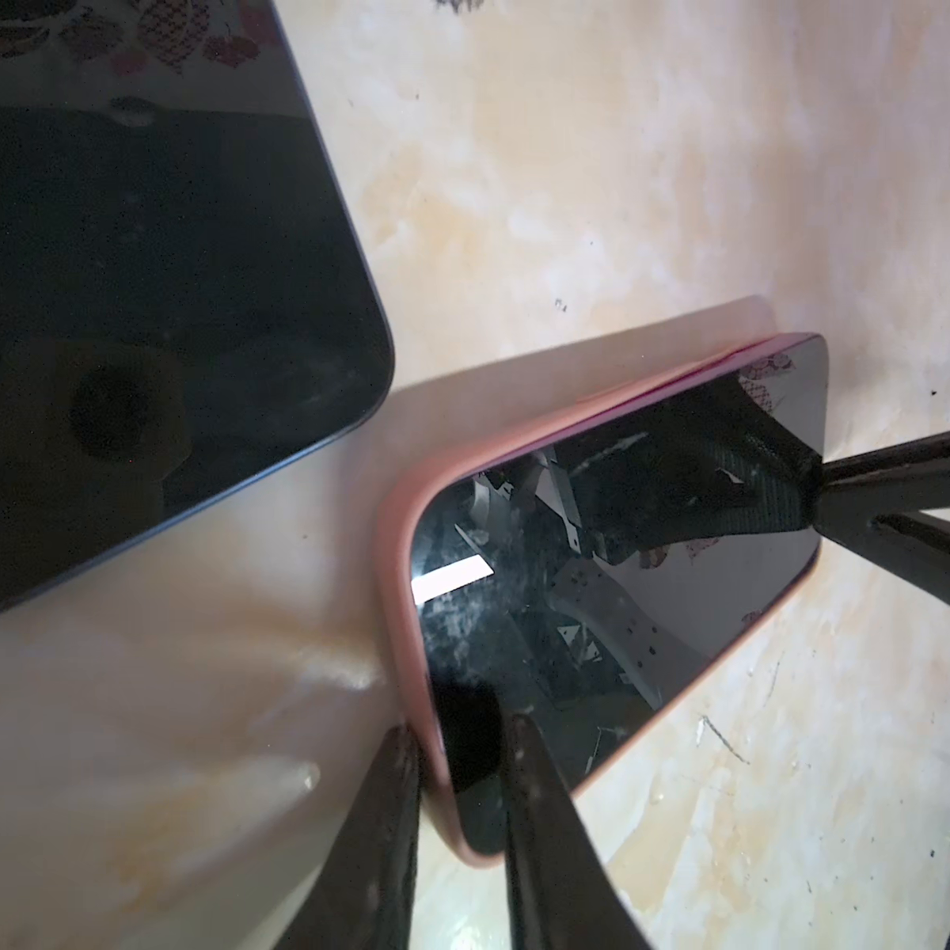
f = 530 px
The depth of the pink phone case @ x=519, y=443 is 9.9 centimetres.
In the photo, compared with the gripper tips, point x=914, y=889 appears lower.
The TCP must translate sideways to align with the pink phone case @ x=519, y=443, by 1.3 centimetres right.
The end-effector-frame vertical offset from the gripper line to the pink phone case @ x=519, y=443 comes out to 4.5 centimetres up.
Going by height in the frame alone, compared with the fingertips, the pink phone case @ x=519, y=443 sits higher.
